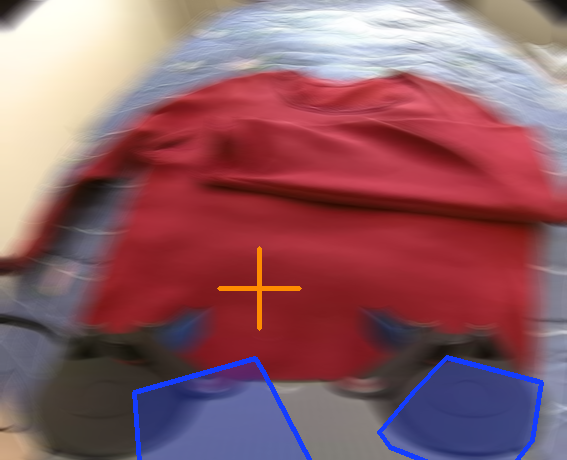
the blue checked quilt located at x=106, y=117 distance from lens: 39.5 cm
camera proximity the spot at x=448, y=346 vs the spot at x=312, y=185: the spot at x=448, y=346
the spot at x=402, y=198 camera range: 18.2 cm
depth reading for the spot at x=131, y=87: 45.6 cm
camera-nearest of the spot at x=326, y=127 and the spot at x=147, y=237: the spot at x=147, y=237
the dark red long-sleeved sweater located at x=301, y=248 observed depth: 19.0 cm
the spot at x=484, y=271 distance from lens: 15.0 cm
